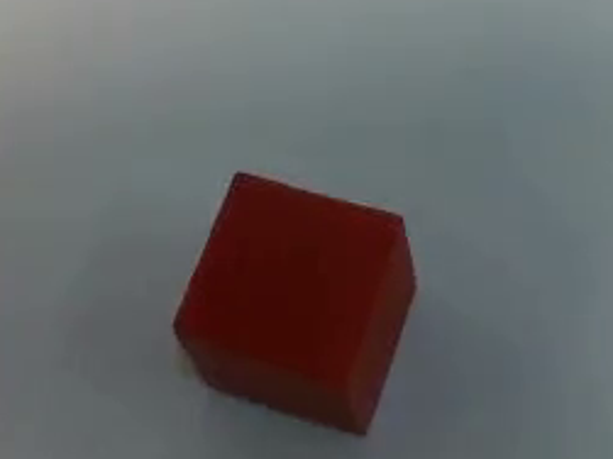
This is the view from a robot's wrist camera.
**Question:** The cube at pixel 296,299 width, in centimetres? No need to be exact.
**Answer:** Around 6 cm across.

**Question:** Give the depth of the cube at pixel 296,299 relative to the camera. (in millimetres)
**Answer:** Somewhere near 391 mm.

